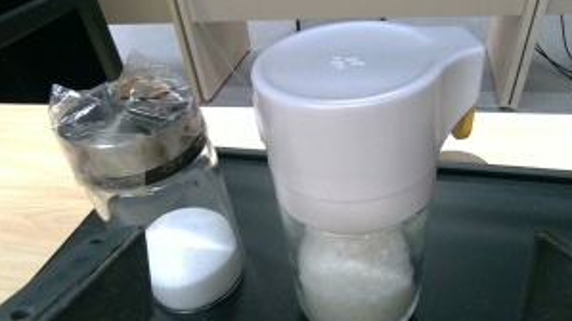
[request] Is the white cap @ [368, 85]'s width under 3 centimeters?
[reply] nope
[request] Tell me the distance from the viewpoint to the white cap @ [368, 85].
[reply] 11.3 centimeters
